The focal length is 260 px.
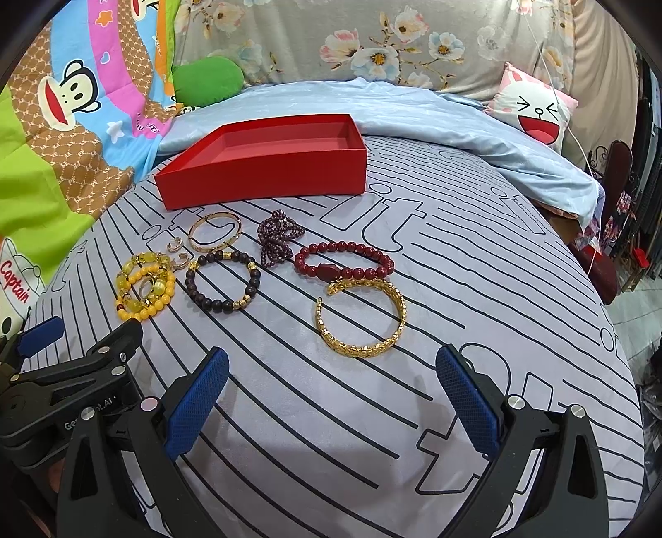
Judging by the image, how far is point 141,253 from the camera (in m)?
0.213

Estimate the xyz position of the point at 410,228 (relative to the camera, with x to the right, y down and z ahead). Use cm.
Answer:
(7.2, -4.7, 22.7)

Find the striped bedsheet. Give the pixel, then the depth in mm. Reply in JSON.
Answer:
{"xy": [476, 290], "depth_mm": 174}

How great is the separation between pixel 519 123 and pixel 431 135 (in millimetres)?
728

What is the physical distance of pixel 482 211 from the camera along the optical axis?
9.87 inches

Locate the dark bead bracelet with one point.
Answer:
(224, 284)

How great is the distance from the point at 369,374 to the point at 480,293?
10.8 centimetres

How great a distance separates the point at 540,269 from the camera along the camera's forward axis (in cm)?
18.7

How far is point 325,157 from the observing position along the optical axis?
0.761 ft

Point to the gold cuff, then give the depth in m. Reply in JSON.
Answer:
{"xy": [362, 317], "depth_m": 0.163}

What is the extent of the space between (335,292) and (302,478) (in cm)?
12.0

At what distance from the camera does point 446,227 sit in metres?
0.227

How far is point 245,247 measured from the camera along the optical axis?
8.35 inches

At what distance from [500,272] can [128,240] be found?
390mm

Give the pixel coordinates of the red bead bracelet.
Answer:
(344, 265)

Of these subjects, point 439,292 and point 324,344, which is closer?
point 324,344

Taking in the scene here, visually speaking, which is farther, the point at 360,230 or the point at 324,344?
the point at 360,230

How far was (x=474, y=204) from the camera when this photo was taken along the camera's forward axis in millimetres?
262

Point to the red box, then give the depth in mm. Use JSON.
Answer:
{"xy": [265, 166], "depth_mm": 236}

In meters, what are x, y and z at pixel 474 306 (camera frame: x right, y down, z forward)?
(0.102, 0.020, 0.164)

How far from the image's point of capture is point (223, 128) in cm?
39.7

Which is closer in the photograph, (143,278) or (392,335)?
(392,335)
